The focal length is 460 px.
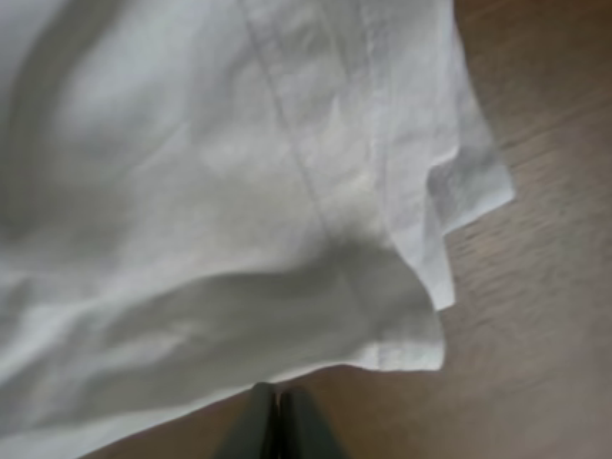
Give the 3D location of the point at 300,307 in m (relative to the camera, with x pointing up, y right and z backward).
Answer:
(-0.030, -0.002, -0.176)

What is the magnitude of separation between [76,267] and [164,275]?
0.096ft

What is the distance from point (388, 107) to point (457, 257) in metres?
0.068

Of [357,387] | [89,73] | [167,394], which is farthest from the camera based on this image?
[357,387]

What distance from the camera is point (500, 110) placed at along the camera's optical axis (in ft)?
0.534

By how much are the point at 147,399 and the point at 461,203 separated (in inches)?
5.60

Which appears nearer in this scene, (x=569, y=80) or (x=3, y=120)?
(x=3, y=120)

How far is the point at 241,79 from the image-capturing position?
140mm

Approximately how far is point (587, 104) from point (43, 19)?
178mm

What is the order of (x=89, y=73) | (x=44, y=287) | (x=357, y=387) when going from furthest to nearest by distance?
(x=357, y=387) > (x=44, y=287) > (x=89, y=73)

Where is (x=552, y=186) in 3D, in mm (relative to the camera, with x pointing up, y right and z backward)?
(16, 93, -179)

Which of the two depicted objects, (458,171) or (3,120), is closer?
(3,120)

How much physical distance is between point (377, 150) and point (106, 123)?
0.086m

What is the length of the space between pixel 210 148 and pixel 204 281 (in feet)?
0.163

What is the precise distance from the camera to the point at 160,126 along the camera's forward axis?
14.1cm

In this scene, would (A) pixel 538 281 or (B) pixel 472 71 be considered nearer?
(B) pixel 472 71

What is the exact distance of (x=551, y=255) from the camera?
0.633 ft

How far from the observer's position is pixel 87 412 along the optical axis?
0.175 meters

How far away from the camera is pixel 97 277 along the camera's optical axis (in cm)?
15.4

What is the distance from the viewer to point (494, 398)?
0.727 feet

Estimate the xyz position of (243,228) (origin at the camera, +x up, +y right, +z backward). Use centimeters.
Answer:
(0.0, -2.2, -16.0)

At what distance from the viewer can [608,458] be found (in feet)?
0.850

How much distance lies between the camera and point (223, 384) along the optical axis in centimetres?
18.1
